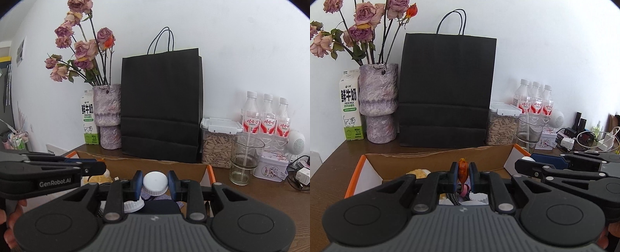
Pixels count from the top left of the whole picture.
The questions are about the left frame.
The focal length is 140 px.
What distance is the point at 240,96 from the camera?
396 millimetres

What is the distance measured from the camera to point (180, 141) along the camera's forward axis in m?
0.40

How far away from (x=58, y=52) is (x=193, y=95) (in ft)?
3.02

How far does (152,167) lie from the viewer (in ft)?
0.99

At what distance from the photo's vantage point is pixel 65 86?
0.70 metres

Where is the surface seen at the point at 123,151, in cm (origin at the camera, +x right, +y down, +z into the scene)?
(-11.5, 4.2, 50.3)

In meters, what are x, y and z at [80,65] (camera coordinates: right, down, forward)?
(-0.237, -0.234, 0.365)

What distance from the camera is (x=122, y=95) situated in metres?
0.44

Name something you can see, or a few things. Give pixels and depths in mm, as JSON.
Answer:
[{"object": "white bottle cap", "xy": [155, 183], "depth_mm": 121}]

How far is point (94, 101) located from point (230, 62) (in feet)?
1.61

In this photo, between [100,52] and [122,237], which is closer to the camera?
[122,237]

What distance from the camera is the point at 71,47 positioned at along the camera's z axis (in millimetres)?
591

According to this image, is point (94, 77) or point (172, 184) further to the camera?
point (94, 77)

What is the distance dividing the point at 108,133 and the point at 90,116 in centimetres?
12.5

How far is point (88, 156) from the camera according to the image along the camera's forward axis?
1.099 feet

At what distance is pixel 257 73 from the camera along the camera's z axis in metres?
0.34

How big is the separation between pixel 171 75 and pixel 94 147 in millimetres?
410
